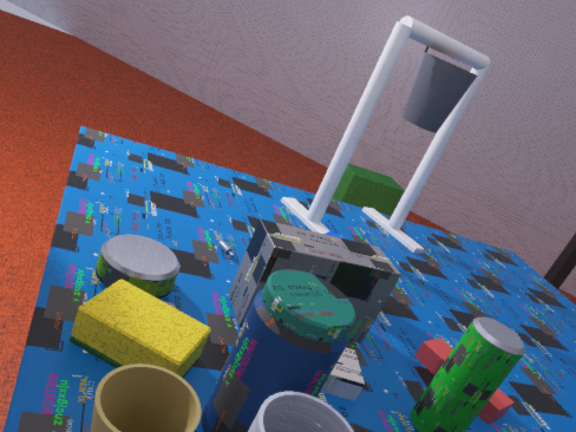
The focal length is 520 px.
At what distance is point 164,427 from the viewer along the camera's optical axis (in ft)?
1.175

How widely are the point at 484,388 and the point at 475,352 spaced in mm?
37

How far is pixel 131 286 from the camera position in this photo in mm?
487

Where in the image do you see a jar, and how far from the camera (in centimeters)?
(277,353), 35.6 centimeters

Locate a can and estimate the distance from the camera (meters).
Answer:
[466, 381], 0.490 meters

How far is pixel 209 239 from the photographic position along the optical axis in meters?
0.724

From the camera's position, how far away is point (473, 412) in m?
0.500

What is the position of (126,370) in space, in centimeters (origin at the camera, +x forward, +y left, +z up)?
(34.2, 10.9, -10.4)

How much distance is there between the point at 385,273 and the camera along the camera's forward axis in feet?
1.940

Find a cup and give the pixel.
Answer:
(436,92)

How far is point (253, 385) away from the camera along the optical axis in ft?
1.212

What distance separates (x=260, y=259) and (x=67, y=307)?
197 mm

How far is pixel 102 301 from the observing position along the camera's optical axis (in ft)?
1.475

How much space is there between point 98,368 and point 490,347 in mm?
350

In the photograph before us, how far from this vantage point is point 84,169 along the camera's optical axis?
29.98 inches

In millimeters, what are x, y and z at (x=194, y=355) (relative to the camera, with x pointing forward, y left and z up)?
(458, 84, -126)

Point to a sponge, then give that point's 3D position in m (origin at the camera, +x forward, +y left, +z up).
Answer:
(138, 331), at (0.435, 0.127, -0.098)
